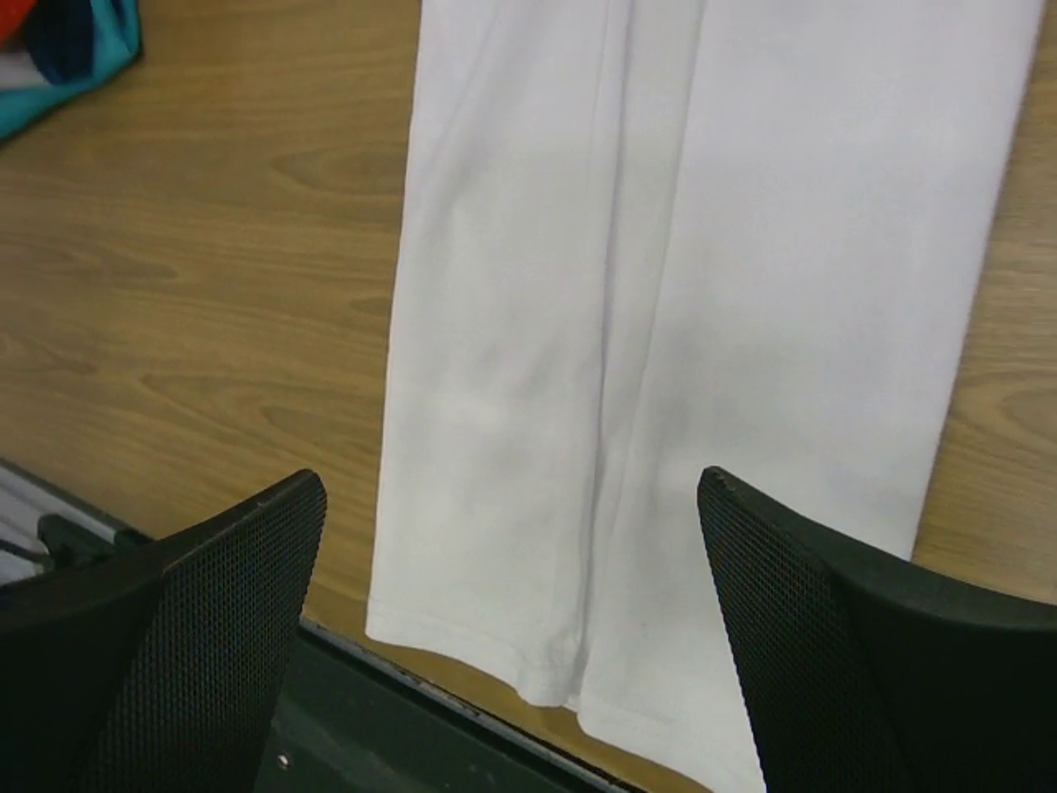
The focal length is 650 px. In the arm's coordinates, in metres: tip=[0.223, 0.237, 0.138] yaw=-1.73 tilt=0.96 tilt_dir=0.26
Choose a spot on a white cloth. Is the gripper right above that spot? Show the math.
White cloth: at (691, 246)
Spot straight below the gripper: (669, 442)
Error right in the picture: about 0.009 m
Error up in the picture: about 0.073 m
Picture right, in the arm's axes = (cos(yaw), sin(yaw)) = (cos(-1.73), sin(-1.73)) = (-0.159, -0.987)
Picture up, in the arm's axes = (-sin(yaw), cos(yaw)) = (0.987, -0.159)
Move = error right * picture right + error up * picture up = 0.009 * (-0.159, -0.987) + 0.073 * (0.987, -0.159) = (0.071, -0.020) m
New position = tip + move = (0.223, 0.237) + (0.071, -0.020) = (0.294, 0.217) m
Length of the move = sqrt(0.071^2 + (-0.020)^2) = 0.074 m
Lined up (within 0.02 m)? 0.074 >= 0.02, so no
